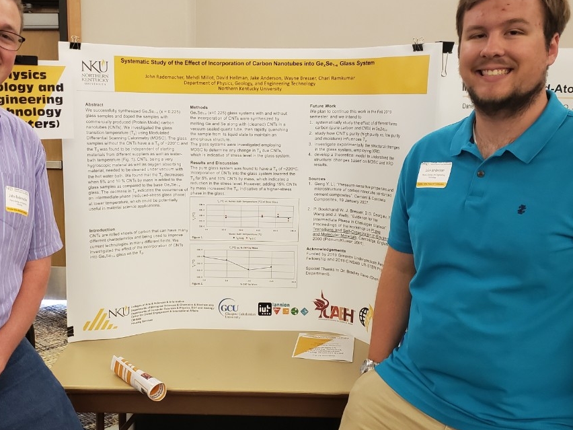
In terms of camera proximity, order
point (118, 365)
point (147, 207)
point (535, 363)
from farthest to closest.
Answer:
point (147, 207)
point (118, 365)
point (535, 363)

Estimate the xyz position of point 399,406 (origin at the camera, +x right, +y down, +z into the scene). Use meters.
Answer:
(0.26, 0.45, 1.30)

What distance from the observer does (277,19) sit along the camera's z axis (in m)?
3.35

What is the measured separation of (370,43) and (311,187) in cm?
189

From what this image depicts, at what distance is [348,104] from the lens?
1755 millimetres

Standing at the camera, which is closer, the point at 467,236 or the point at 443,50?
the point at 467,236

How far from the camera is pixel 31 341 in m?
1.73

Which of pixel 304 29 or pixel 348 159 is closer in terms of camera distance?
pixel 348 159

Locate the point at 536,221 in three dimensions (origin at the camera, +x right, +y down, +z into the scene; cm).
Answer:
(50, 1, 116)

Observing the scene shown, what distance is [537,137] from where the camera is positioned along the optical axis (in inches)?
47.2

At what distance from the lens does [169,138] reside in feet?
5.71

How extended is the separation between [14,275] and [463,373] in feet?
3.55

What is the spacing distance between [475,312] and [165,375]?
2.70 ft

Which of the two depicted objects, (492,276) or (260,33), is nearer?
(492,276)

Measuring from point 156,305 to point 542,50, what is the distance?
4.23 feet

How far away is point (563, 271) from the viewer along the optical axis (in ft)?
3.79

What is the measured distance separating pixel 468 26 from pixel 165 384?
3.75ft

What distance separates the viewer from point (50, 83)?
163 cm

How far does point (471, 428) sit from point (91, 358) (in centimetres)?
105

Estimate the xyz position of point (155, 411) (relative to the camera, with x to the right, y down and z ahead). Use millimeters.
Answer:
(-360, 540, 1457)

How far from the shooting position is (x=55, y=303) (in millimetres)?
3992

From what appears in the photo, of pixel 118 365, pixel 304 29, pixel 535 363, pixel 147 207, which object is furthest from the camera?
pixel 304 29

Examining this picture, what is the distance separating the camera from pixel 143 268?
1743 millimetres
